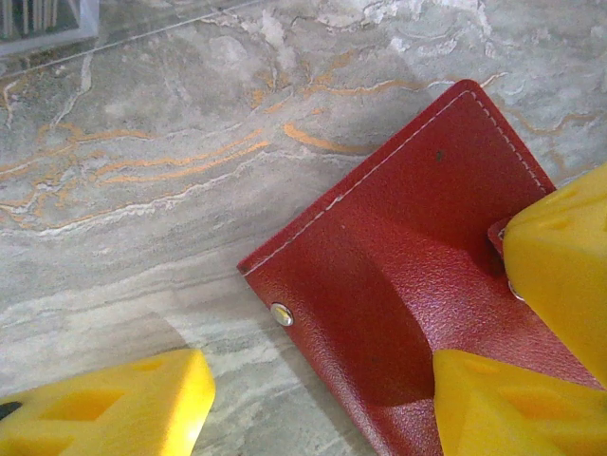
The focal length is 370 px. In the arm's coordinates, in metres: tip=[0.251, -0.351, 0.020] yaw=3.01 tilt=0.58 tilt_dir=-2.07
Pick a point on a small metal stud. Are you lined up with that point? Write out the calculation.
Small metal stud: at (281, 313)
Spot straight below the gripper: (313, 368)
Offset right in the picture: about -0.009 m
Offset up in the picture: about 0.014 m
Picture right, in the arm's axes = (cos(yaw), sin(yaw)) = (cos(3.01), sin(3.01)) = (-0.991, 0.131)
Picture up, in the arm's axes = (-sin(yaw), cos(yaw)) = (-0.131, -0.991)
Move = offset right * picture right + offset up * picture up = -0.009 * (-0.991, 0.131) + 0.014 * (-0.131, -0.991) = (0.007, -0.015) m
New position = tip + move = (0.251, -0.351) + (0.007, -0.015) = (0.258, -0.366) m
Length of the move = sqrt(0.007^2 + (-0.015)^2) = 0.017 m
Lined up (within 0.02 m)? 0.017 < 0.02, so yes
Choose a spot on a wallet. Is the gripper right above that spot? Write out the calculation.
Wallet: at (386, 275)
Spot straight below the gripper: (313, 368)
Offset right in the picture: about 0.018 m
Offset up in the picture: about 0.024 m
Picture right, in the arm's axes = (cos(yaw), sin(yaw)) = (cos(3.01), sin(3.01)) = (-0.991, 0.131)
Picture up, in the arm's axes = (-sin(yaw), cos(yaw)) = (-0.131, -0.991)
Move = offset right * picture right + offset up * picture up = 0.018 * (-0.991, 0.131) + 0.024 * (-0.131, -0.991) = (-0.021, -0.021) m
New position = tip + move = (0.251, -0.351) + (-0.021, -0.021) = (0.230, -0.372) m
Length of the move = sqrt((-0.021)^2 + (-0.021)^2) = 0.030 m
Lined up (within 0.02 m)? 0.030 >= 0.02, so no
